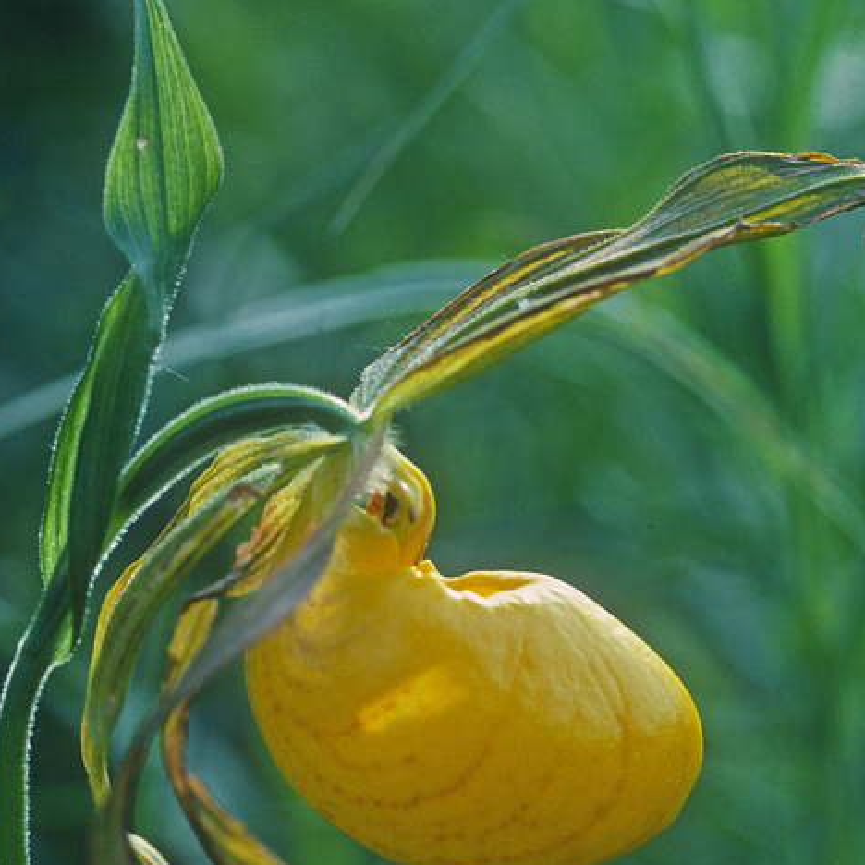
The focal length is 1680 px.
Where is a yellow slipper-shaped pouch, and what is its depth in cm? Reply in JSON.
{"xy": [468, 710], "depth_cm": 14.5}
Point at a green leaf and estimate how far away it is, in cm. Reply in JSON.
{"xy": [141, 304], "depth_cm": 13.2}
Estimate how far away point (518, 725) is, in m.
0.145
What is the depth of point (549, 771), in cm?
14.5
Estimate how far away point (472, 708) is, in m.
0.145
